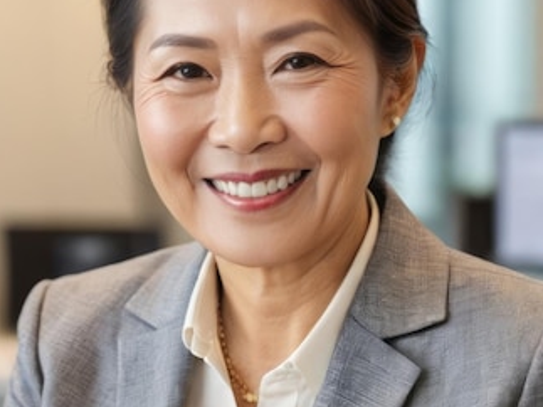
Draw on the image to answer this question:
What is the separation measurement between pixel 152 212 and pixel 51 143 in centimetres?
54

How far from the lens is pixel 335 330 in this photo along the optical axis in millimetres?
1549

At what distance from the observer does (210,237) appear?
151 cm

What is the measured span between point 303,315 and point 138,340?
0.16m

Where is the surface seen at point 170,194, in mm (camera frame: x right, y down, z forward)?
(-88, -8, 1513)

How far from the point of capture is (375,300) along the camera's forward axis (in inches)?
60.6

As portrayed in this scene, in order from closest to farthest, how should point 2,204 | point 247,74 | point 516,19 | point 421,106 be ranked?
point 247,74, point 421,106, point 2,204, point 516,19

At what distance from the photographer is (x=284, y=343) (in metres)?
1.58

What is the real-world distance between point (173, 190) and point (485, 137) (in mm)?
9122

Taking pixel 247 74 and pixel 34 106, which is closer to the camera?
pixel 247 74

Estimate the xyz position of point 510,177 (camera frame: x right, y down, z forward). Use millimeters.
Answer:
(649, -71, 4710)

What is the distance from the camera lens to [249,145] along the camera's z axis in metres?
1.43

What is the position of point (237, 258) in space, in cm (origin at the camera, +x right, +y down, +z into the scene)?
(-3, 5, 150)

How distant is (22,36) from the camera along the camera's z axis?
6.43m

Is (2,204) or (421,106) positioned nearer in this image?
(421,106)

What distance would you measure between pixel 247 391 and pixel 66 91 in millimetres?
5136

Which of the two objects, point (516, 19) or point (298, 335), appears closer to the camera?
point (298, 335)

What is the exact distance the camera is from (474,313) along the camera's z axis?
4.90 ft

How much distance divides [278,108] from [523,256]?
10.9 ft

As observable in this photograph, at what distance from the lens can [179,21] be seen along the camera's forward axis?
4.79 feet

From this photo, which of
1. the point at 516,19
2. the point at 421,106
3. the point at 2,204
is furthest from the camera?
the point at 516,19

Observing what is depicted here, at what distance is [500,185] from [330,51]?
333cm

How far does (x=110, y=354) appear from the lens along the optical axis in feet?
5.36
